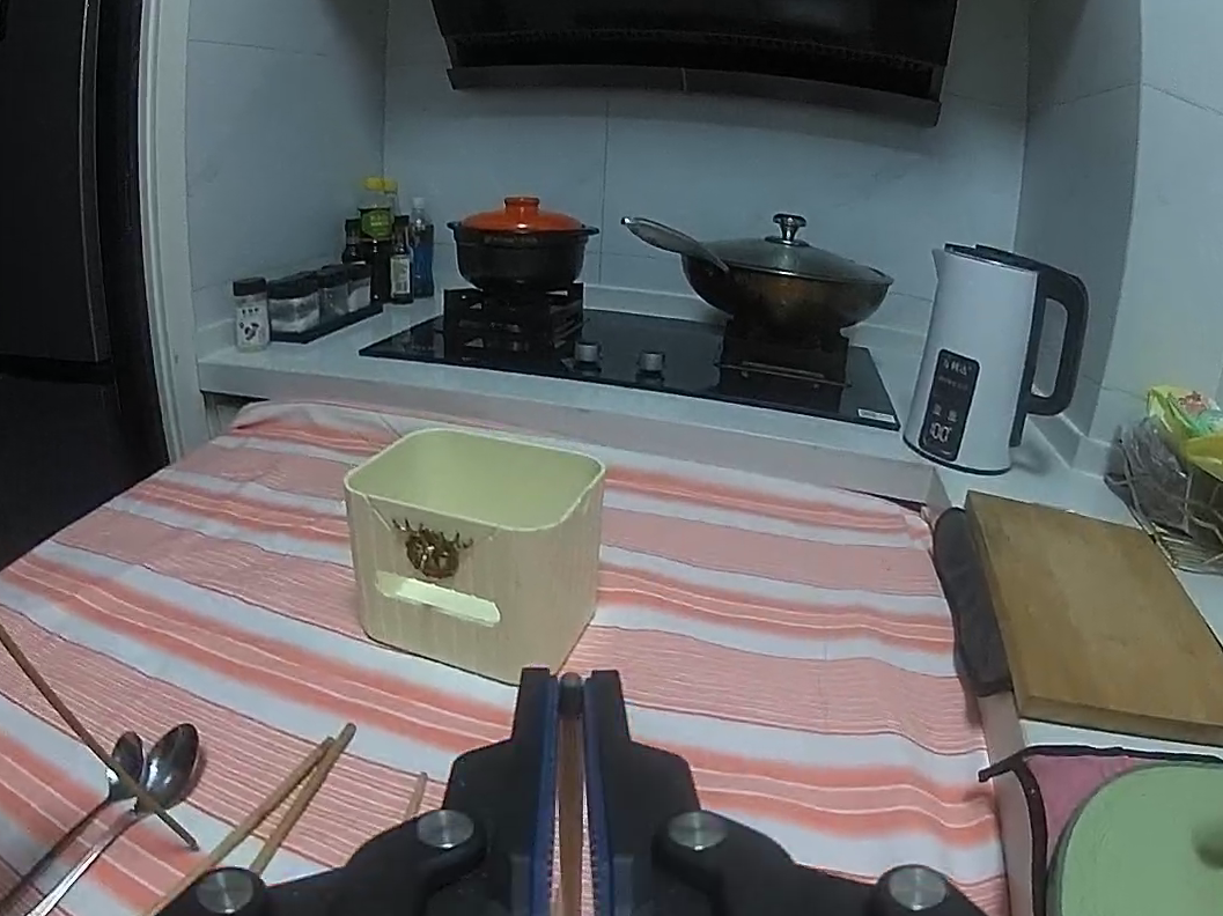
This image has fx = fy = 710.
1. Consider two claims. First: the stove located at (503, 333) is farther from the lens than the kettle located at (972, 401). Second: the kettle located at (972, 401) is farther from the lens than the stove located at (503, 333). Which one is correct, the second claim or the first claim?
the first claim
2. So that the arms' paths don't cross, which object should the right-hand arm in the image handle, the stove located at (503, 333) or the kettle located at (972, 401)?
the kettle
3. Supposing the image were spun a quarter turn four times, would the stove located at (503, 333) lie to the left or right of the kettle located at (972, 401)?
left
4. Could the gripper sweep through the whole left half of the photo and hit the part of the cutting board located at (1107, 641)?
no
